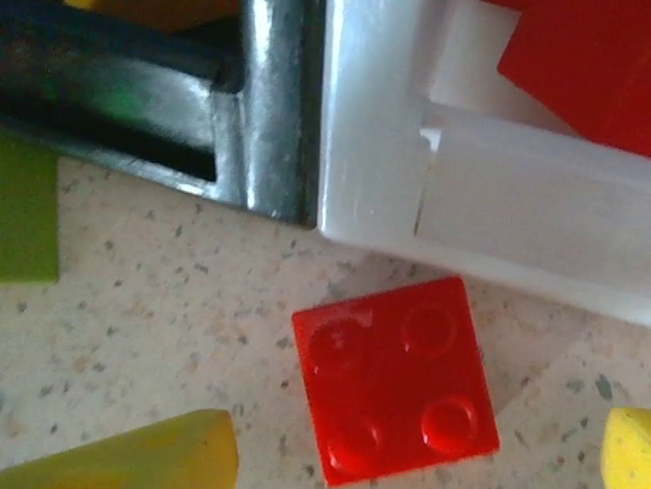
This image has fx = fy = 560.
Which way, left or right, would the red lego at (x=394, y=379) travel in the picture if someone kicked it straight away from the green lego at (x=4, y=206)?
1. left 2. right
2
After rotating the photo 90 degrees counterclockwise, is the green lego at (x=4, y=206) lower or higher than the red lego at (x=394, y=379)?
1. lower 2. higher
1
